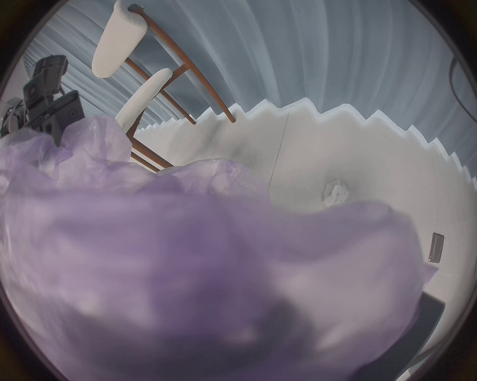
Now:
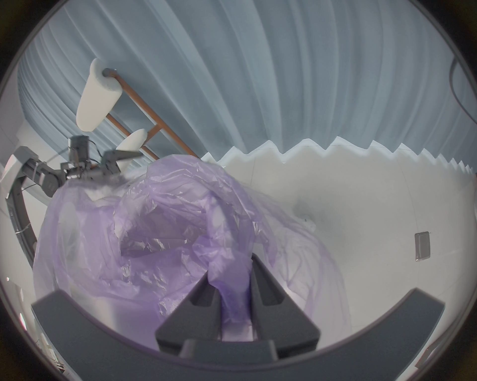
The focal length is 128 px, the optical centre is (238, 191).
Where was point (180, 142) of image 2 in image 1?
[207, 87]
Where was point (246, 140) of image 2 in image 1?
[283, 92]
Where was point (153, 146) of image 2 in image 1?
[175, 93]
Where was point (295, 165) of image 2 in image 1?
[331, 129]
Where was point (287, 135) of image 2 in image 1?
[329, 94]
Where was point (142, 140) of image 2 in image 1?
[165, 79]
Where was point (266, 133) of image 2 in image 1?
[305, 89]
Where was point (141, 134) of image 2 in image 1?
[165, 73]
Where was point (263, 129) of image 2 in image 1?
[302, 84]
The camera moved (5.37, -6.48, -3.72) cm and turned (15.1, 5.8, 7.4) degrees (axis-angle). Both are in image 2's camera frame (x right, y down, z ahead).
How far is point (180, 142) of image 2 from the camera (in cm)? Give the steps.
Same point in image 1: (207, 87)
Lens distortion: too large to triangulate
Depth ≈ 63.5 cm
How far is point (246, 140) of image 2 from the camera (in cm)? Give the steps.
Same point in image 1: (283, 92)
Lens distortion: too large to triangulate
Depth ≈ 64.2 cm
